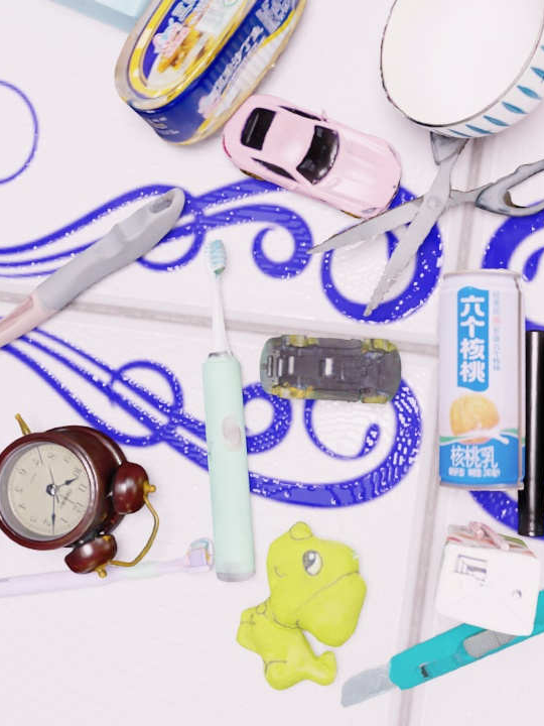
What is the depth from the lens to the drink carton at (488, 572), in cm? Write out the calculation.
Edge pixels: (482, 522), (463, 623)
Physical span across the view ≈ 6.0 cm
Span in the image = √((482 - 463)² + (623 - 522)²) = 103 px
Focal length ≈ 920 px
Distance = focal length × physical span / span in the image = 920 × 6.0 / 103 = 53.6 cm
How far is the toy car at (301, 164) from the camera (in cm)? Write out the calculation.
Edge pixels: (227, 122), (397, 191)
Physical span across the view ≈ 12.0 cm
Span in the image = √((397 - 227)² + (191 - 122)²) = 183 px
Distance = focal length × physical span / span in the image = 920 × 12.0 / 183 = 60.3 cm
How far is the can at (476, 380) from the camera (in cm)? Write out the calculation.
Edge pixels: (481, 269), (480, 489)
Physical span across the view ≈ 13.8 cm
Span in the image = √((481 - 480)² + (489 - 269)²) = 220 px
Distance = focal length × physical span / span in the image = 920 × 13.8 / 220 = 57.7 cm
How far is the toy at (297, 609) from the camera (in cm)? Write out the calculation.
Edge pixels: (335, 540), (274, 689)
Physical span across the view ≈ 10.4 cm
Span in the image = √((335 - 274)² + (689 - 540)²) = 161 px
Distance = focal length × physical span / span in the image = 920 × 10.4 / 161 = 59.4 cm
